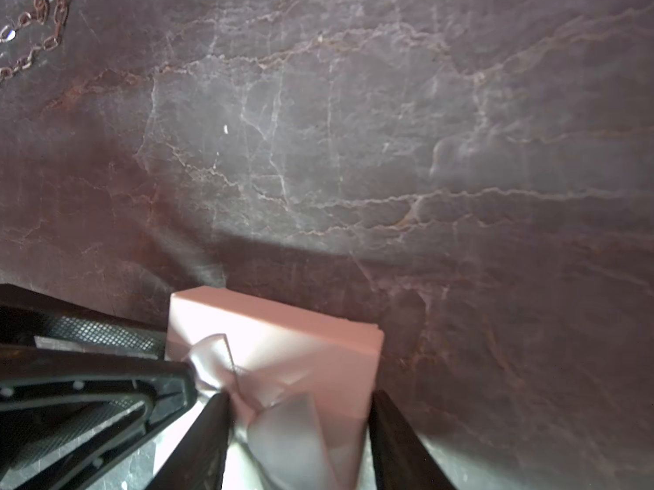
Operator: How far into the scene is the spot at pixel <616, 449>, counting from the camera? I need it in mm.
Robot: ~102 millimetres
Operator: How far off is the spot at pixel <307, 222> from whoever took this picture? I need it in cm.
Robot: ~12.4 centimetres
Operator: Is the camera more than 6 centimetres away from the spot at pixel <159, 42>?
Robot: yep
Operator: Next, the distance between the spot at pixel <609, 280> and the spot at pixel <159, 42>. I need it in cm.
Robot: ~20.6 centimetres
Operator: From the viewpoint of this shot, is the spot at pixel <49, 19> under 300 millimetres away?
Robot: yep
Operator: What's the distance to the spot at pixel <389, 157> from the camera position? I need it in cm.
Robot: ~11.7 centimetres
